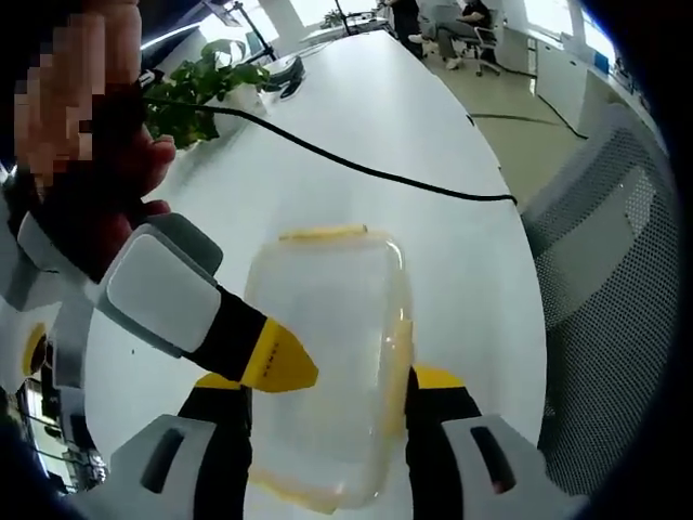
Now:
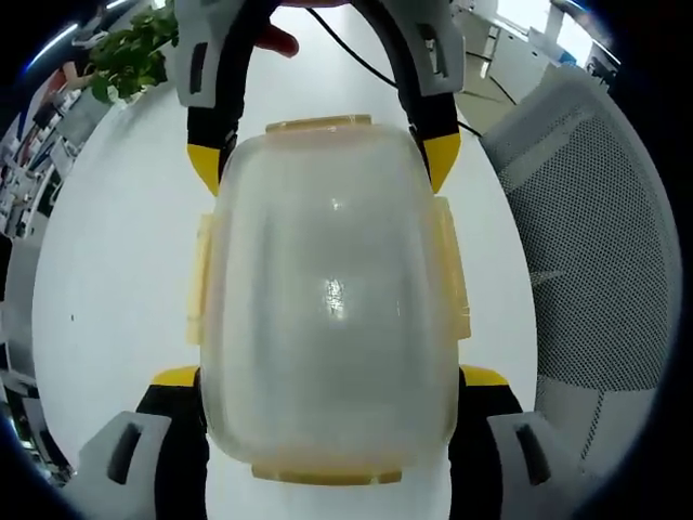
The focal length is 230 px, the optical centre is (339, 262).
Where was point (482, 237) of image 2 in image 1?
[502, 347]
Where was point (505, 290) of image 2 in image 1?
[513, 400]
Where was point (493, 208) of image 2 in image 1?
[523, 311]
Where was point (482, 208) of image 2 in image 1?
[510, 313]
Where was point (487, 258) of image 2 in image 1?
[503, 369]
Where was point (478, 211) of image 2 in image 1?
[504, 318]
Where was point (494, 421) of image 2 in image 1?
on the gripper
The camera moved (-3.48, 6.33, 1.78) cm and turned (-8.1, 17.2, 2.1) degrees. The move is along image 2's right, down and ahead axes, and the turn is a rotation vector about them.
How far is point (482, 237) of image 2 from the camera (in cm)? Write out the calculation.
Same point in image 1: (502, 347)
Lens distortion: too large to triangulate
Depth ≈ 16.6 cm
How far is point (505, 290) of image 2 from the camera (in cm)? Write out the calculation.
Same point in image 1: (513, 400)
Lens distortion: too large to triangulate
Depth ≈ 15.1 cm
